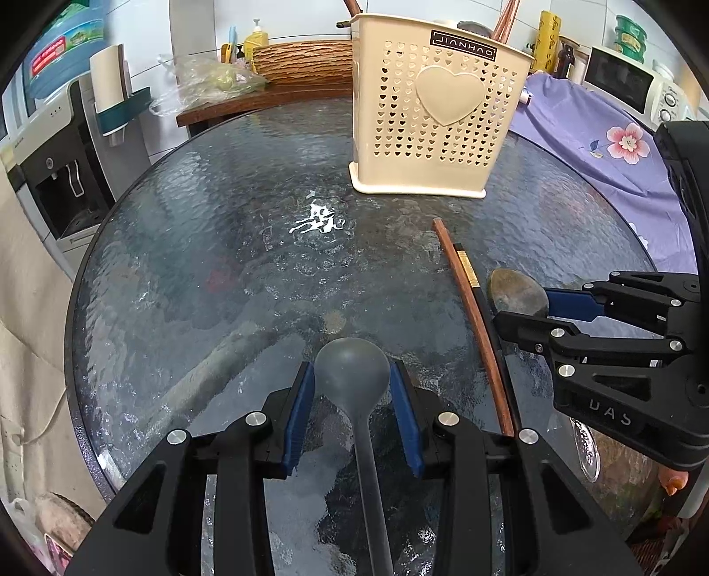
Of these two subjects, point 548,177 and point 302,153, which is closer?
point 302,153

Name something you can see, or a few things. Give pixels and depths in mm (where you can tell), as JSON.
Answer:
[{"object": "grey plastic spoon", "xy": [352, 372], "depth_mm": 124}, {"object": "microwave", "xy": [633, 86]}, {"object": "cream perforated utensil holder", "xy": [438, 110], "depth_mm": 162}, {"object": "glass table", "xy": [221, 248]}, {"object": "wooden shelf", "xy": [266, 95], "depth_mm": 528}, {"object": "water dispenser", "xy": [57, 155]}]

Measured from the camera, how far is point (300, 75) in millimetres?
537

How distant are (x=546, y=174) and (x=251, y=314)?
1.468ft

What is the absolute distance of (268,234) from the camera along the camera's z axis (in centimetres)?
19.1

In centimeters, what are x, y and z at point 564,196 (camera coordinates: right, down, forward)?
(29.7, -14.3, 27.8)

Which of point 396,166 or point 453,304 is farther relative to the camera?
point 396,166

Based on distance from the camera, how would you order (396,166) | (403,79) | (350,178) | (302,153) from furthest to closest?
(302,153) > (350,178) > (396,166) > (403,79)

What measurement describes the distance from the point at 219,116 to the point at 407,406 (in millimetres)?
799

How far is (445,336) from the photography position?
5.75 inches

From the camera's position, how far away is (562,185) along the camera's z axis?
301mm

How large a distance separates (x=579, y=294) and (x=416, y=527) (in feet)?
0.499

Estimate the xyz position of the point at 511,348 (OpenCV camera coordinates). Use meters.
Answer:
(0.094, 0.030, 0.141)

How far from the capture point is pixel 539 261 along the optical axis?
19.0cm

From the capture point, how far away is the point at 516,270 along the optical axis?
18.1 cm

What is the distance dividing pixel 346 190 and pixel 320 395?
0.585 feet

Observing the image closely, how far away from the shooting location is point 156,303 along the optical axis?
5.94 inches

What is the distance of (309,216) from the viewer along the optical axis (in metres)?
0.205
